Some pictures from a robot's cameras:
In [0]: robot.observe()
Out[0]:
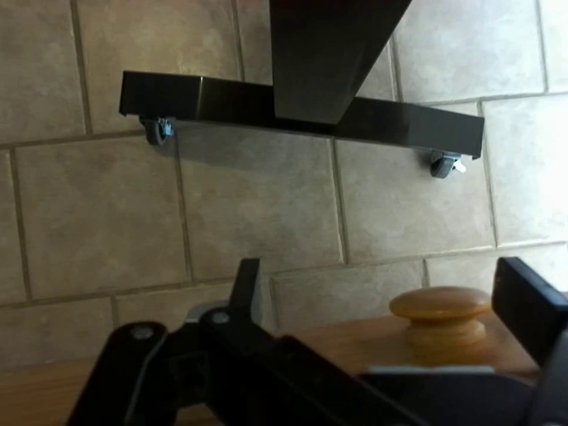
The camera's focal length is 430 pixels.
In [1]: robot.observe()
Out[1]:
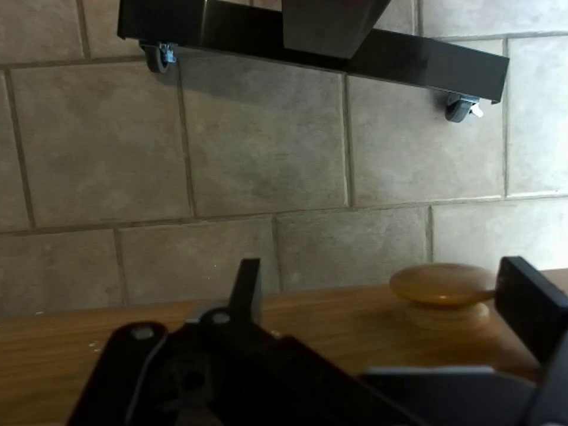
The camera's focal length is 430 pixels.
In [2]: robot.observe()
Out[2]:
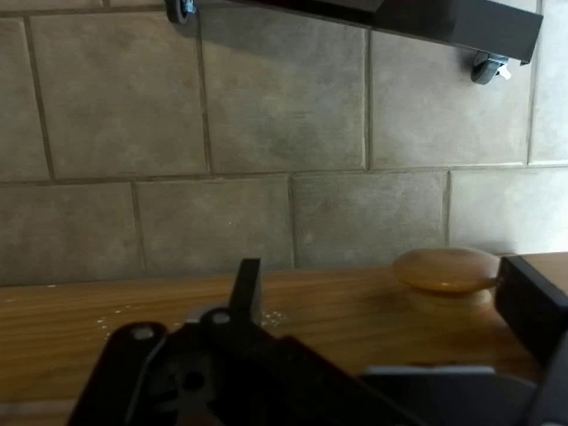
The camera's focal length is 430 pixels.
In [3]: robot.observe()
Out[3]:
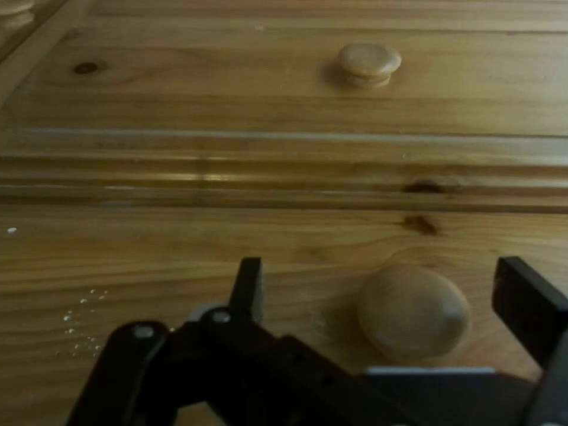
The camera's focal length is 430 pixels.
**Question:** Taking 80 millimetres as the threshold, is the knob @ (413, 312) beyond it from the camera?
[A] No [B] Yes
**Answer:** [B] Yes

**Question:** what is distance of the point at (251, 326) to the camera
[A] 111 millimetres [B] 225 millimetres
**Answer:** [A] 111 millimetres

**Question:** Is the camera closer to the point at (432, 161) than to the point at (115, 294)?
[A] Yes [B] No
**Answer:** [B] No

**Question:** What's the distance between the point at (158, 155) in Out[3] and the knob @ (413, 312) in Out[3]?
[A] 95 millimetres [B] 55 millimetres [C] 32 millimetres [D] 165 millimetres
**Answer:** [D] 165 millimetres

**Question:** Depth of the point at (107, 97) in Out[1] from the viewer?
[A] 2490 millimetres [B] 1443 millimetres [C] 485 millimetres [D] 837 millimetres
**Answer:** [D] 837 millimetres

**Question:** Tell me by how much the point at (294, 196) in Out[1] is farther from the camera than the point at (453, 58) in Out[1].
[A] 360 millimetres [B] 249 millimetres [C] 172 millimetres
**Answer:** [C] 172 millimetres

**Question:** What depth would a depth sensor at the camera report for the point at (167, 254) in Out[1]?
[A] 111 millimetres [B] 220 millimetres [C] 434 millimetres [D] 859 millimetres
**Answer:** [D] 859 millimetres

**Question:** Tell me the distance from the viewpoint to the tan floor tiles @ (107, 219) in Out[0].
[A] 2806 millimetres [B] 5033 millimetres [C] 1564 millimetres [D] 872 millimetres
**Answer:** [D] 872 millimetres

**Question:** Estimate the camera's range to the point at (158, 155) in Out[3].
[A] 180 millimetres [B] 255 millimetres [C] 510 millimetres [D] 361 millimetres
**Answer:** [B] 255 millimetres

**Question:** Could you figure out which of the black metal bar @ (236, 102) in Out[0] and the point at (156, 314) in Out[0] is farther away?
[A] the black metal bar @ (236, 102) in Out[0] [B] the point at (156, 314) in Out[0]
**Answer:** [B] the point at (156, 314) in Out[0]

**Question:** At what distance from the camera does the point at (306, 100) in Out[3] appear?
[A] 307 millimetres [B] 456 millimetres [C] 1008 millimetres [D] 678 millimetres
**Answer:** [A] 307 millimetres

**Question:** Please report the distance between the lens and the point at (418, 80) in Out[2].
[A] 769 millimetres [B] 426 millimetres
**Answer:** [A] 769 millimetres

